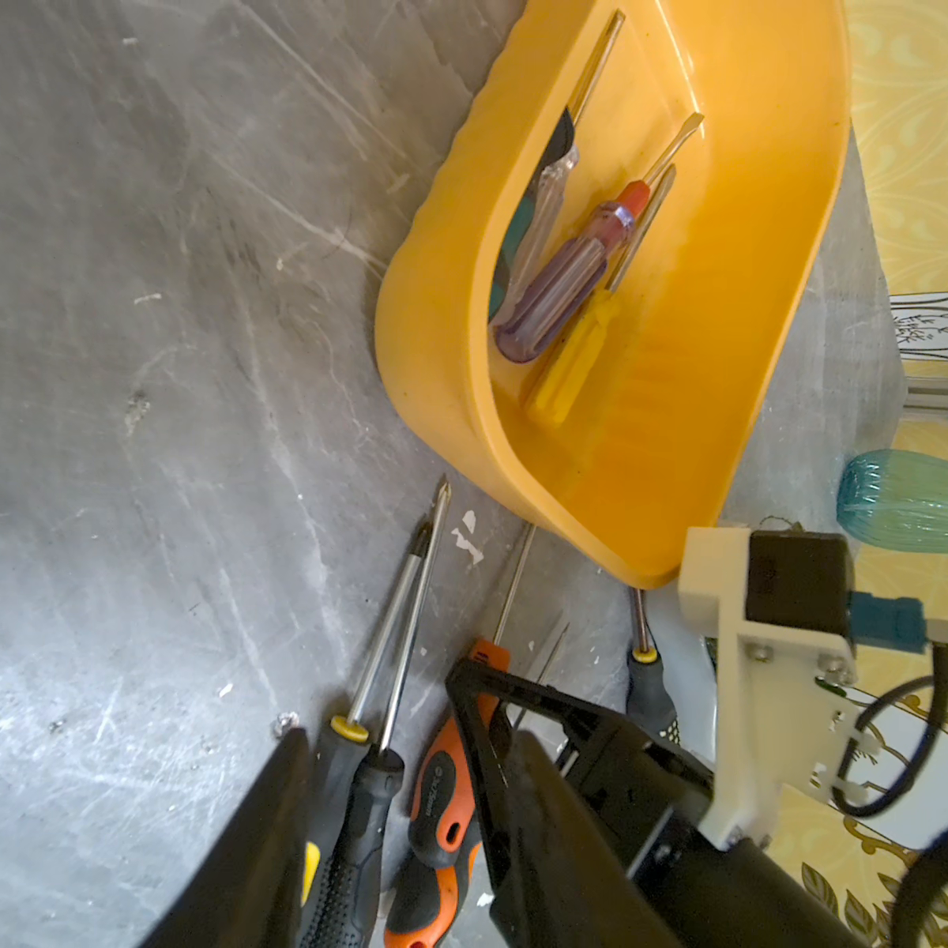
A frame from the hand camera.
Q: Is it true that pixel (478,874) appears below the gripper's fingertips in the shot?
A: Yes.
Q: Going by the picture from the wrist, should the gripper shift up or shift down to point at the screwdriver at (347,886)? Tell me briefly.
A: The gripper should go down.
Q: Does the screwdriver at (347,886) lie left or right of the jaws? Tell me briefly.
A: Should be left.
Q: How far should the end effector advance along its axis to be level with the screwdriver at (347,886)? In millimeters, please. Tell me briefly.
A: 41 mm in the pointing direction.
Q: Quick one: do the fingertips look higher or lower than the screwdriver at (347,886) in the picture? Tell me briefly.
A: In the picture, the fingertips appear higher than the screwdriver at (347,886).
